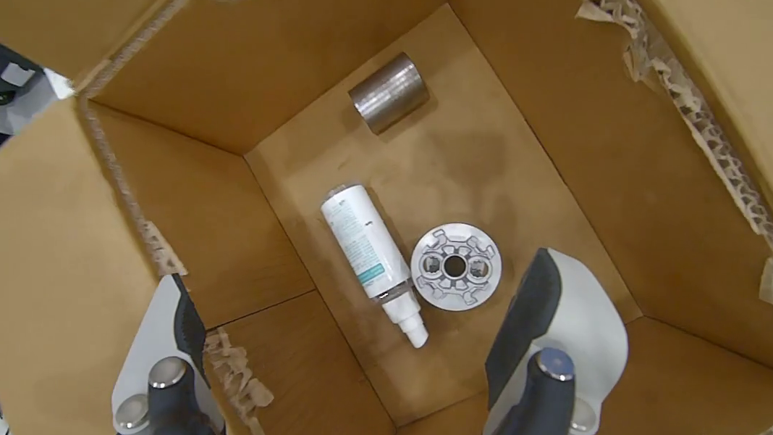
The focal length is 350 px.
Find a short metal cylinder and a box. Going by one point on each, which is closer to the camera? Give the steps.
Short metal cylinder: at (389, 93), depth ≈ 26.1 cm
Box: at (568, 111), depth ≈ 19.4 cm
Comparison: 19.4 < 26.1
Closer to the camera: box
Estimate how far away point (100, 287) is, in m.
0.17
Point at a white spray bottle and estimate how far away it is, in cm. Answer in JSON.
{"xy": [368, 252], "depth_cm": 26.6}
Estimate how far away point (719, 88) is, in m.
0.11
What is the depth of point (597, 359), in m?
0.08
